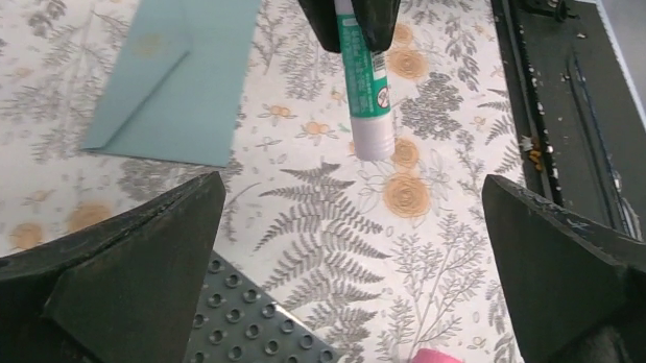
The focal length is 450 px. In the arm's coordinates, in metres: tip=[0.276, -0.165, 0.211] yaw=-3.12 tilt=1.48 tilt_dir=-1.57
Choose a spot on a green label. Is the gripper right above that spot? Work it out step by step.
Green label: pixel (364, 63)
Where the gripper would land: (300, 318)
Gap right in the image ≈ 0.008 m
Gap up in the image ≈ 0.066 m
Image right, in the arm's axes = (cos(yaw), sin(yaw)) = (cos(-3.12), sin(-3.12)) = (-1.000, -0.022)
Image up, in the arm's axes = (-sin(yaw), cos(yaw)) = (0.022, -1.000)
Move = gap right · image right + gap up · image up = 0.008 · (-1.000, -0.022) + 0.066 · (0.022, -1.000) = (-0.007, -0.066) m
Target = tip + move = (0.276, -0.165) + (-0.007, -0.066) = (0.269, -0.231) m
Distance to move = √((-0.007)² + (-0.066)²) = 0.066 m
Lined up (within 0.02 m)? 0.066 ≥ 0.02, so no
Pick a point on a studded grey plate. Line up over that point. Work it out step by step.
Studded grey plate: pixel (247, 341)
Where the gripper would land: (300, 318)
Gap right in the image ≈ -0.033 m
Gap up in the image ≈ -0.017 m
Image right, in the arm's axes = (cos(yaw), sin(yaw)) = (cos(-3.12), sin(-3.12)) = (-1.000, -0.022)
Image up, in the arm's axes = (-sin(yaw), cos(yaw)) = (0.022, -1.000)
Move = gap right · image right + gap up · image up = -0.033 · (-1.000, -0.022) + (-0.017) · (0.022, -1.000) = (0.033, 0.018) m
Target = tip + move = (0.276, -0.165) + (0.033, 0.018) = (0.309, -0.147) m
Distance to move = √(0.033² + 0.018²) = 0.038 m
Lined up already (within 0.02 m)? 0.038 ≥ 0.02, so no
